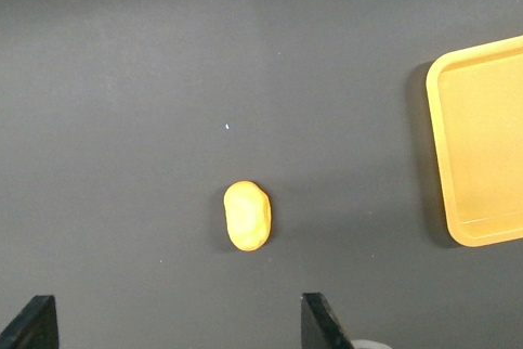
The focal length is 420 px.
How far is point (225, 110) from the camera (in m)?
0.58
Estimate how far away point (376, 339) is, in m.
0.62
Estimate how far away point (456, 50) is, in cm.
55.3
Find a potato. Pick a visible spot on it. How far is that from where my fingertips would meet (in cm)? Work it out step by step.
Where the fingertips would meet: pixel (180, 321), depth ≈ 16.4 cm
Potato: pixel (247, 215), depth ≈ 55.0 cm
Forward = object depth − fingertip depth = 55.0 − 16.4 = 38.6 cm
Right of the fingertips ≈ 6.3 cm
Down from the fingertips ≈ 0.6 cm
Distance = √(forward² + right² + down²) = √(38.6² + 6.3² + 0.6²) = 39.1 cm
